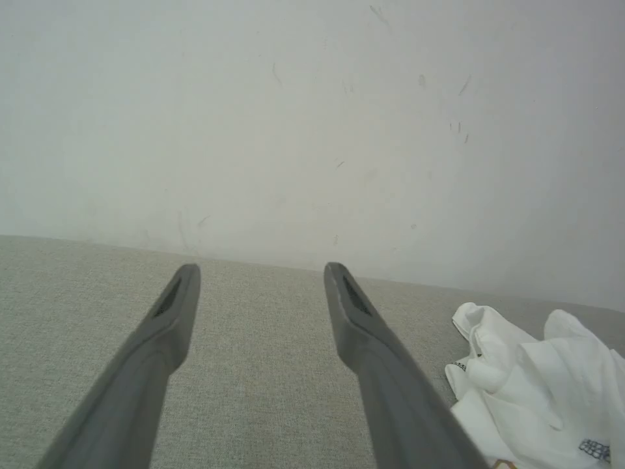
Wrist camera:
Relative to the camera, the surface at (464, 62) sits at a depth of 456 millimetres.
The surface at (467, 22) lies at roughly 434 millimetres from the camera.
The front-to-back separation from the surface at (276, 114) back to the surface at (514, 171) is 102 millimetres.
